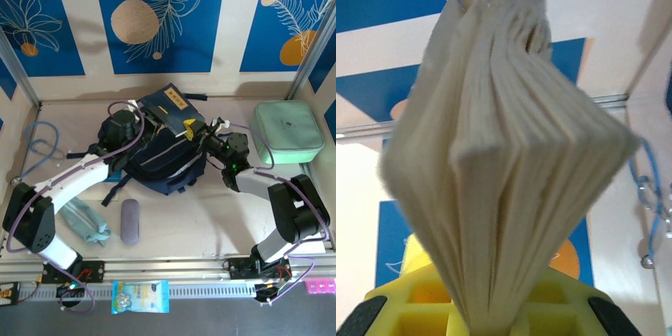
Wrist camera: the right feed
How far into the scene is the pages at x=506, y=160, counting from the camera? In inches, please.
1.9
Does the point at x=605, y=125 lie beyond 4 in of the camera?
Nope
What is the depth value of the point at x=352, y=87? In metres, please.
0.659
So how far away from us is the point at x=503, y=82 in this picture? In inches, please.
2.4
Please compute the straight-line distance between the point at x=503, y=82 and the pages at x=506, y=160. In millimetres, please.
21
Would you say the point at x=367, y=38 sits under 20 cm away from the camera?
Nope
